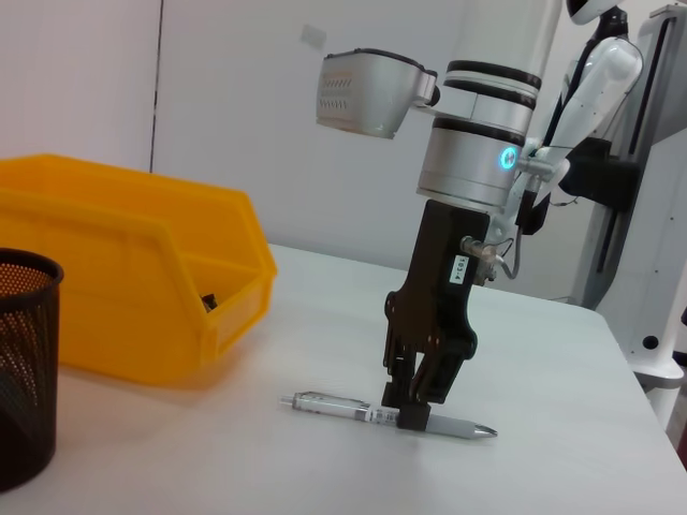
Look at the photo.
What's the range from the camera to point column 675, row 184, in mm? Approximately 1813 millimeters
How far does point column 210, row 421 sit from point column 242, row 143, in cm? Approximately 50.7 centimeters
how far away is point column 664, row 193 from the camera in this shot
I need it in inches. Approximately 71.9 inches
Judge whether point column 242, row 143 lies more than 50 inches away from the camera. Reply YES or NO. NO
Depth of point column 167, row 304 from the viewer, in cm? Approximately 40.9 centimeters
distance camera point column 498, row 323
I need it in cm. Approximately 67.1 centimeters
